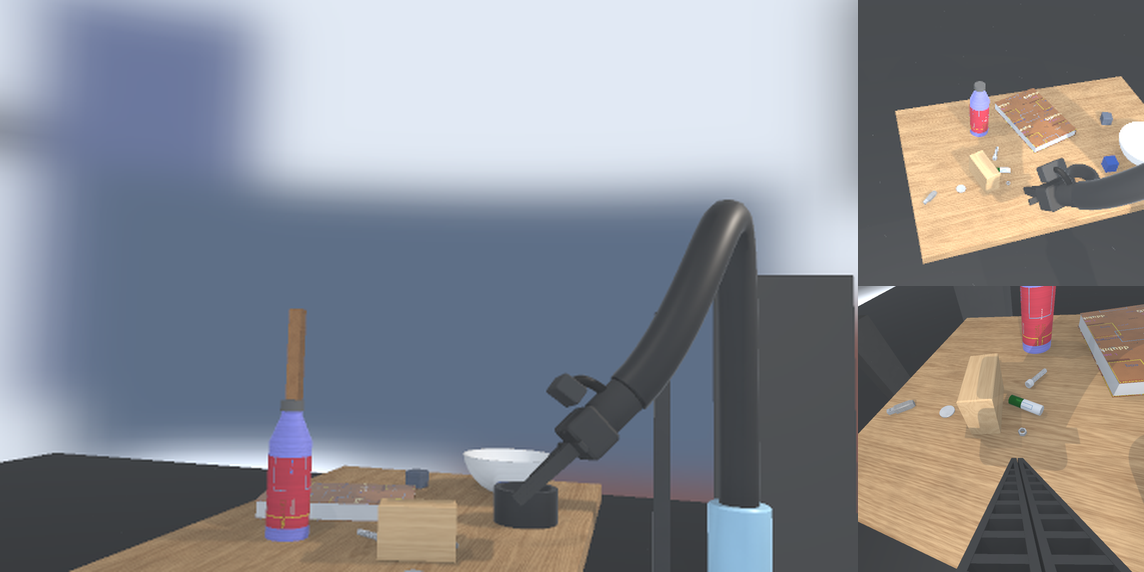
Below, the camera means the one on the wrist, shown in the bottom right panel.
closer one? the block located at [982, 394] / the battery located at [1026, 405]
Tell me briefly. Answer: Closer: the block
closer one? pixel [1132, 504] / the nut located at [1023, 433]
Tell me briefly. Answer: Closer: pixel [1132, 504]
closer one? pixel [1141, 507] / the bottle located at [1037, 317]
Tell me briefly. Answer: Closer: pixel [1141, 507]
Has the coin located at [947, 411] got more than 500 mm of space between it and the camera? Reply YES or NO. Answer: NO
Estimate the camera's range to the bolt located at [1032, 381]. Roughly is fine. Tell me briefly. Answer: Somewhere near 261 mm.
Checking: how far is the book located at [1117, 347] from my camera right now? Roughly is fine. Tell me briefly. Answer: Looks like 259 mm.
How far does the plug located at [901, 407] lie from the point of view of this shot? Roughly is fine. Tell me briefly. Answer: Somewhere near 273 mm.
From the camera, how far is pixel [953, 400]? Roughly is fine. Tell me briefly. Answer: 280 mm from the camera.
